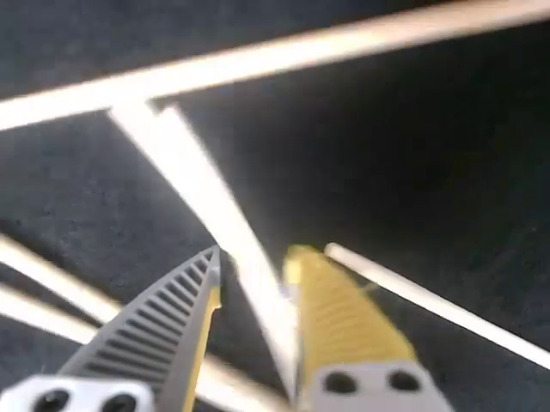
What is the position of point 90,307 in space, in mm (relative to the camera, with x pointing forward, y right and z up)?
(132, -59, -36)

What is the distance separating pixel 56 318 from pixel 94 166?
6.8cm

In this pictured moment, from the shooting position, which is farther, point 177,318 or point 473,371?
point 473,371

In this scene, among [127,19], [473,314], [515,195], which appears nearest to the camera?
[127,19]

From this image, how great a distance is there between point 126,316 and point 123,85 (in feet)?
0.177

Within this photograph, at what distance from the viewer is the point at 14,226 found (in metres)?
0.112

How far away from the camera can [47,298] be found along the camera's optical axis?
5.14 inches

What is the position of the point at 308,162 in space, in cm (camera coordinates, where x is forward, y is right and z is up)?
(9.9, 1.1, 1.0)

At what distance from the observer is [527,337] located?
0.443 ft

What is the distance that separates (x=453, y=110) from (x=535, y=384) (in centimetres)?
12.7

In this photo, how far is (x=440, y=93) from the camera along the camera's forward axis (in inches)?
3.47

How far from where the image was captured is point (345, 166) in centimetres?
9.9

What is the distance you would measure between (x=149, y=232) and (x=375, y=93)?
7.2cm

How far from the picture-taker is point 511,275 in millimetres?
119

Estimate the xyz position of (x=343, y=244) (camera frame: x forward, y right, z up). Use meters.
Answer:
(0.114, 0.023, -0.013)

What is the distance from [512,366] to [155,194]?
14.2cm

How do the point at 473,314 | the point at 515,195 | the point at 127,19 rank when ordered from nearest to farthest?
1. the point at 127,19
2. the point at 515,195
3. the point at 473,314

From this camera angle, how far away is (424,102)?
89mm

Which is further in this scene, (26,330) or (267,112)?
(26,330)

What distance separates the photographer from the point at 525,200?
0.339 ft

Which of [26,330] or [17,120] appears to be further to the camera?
[26,330]

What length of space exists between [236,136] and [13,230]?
73 millimetres

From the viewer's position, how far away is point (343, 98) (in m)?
0.089
